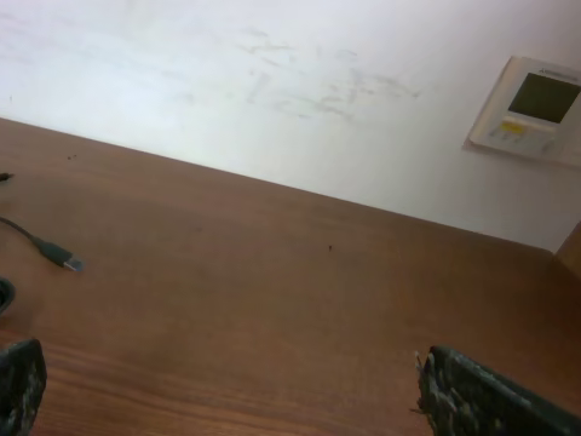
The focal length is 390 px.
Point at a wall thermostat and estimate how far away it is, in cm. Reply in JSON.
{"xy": [538, 122], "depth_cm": 55.5}
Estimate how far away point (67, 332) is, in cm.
29.5
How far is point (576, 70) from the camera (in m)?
0.527
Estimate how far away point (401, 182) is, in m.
0.623
